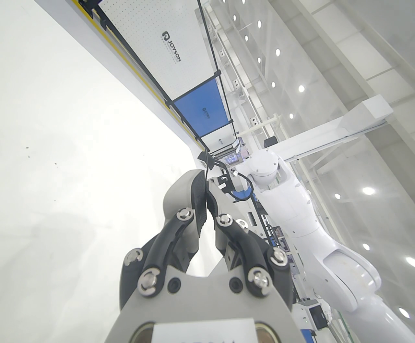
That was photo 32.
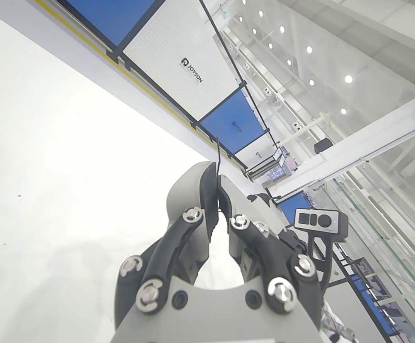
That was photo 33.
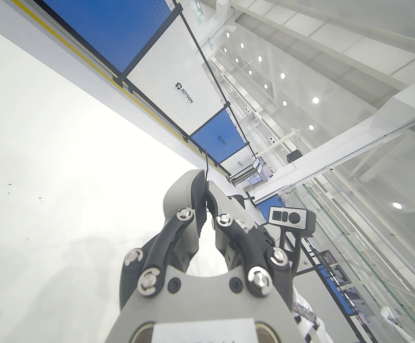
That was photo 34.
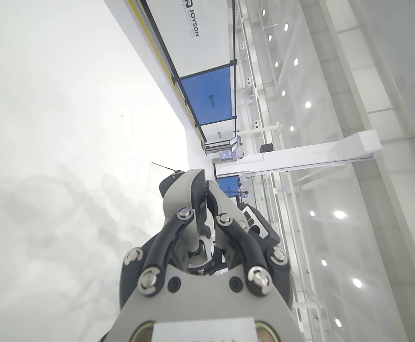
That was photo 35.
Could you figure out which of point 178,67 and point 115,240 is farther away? Point 178,67
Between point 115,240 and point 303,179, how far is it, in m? 4.89m
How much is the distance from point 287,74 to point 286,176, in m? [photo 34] 2.81m
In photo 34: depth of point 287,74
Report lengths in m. 3.76m
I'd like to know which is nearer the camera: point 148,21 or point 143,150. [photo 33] Point 143,150
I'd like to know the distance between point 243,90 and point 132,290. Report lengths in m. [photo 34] 6.13m
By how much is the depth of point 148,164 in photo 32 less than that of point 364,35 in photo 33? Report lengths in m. 2.41m
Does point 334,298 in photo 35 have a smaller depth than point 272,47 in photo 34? Yes
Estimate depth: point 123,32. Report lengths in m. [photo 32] 1.63m
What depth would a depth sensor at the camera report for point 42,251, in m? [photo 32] 0.15m
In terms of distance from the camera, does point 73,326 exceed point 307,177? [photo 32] No
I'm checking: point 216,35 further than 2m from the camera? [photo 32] Yes
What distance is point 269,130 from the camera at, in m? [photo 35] 4.19m
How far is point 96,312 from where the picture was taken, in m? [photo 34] 0.16m
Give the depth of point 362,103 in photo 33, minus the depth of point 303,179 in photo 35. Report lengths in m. -0.94m
